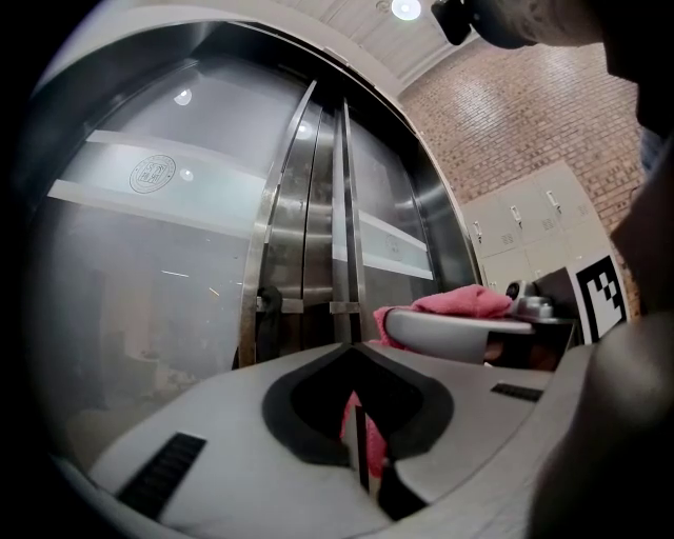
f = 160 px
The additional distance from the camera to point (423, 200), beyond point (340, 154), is 0.417 m.
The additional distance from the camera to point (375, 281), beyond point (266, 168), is 0.178 m.
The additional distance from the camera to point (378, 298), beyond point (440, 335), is 0.468 m.
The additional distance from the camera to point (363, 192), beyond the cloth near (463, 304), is 0.583 m.
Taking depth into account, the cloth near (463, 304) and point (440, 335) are 0.033 m apart.
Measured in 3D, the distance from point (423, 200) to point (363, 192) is 0.621 m.
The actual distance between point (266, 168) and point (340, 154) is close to 0.373 m.
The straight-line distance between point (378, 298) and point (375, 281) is 0.062 m.
